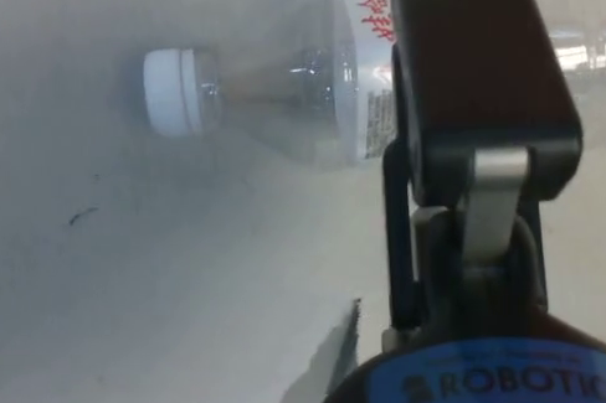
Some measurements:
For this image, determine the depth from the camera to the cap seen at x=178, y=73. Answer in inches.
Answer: 10.7 in.
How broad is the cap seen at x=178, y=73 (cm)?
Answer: 2.5 cm.
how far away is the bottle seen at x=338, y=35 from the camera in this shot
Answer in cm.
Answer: 26.5 cm.
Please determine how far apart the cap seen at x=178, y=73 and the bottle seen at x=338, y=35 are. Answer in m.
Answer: 0.059 m.
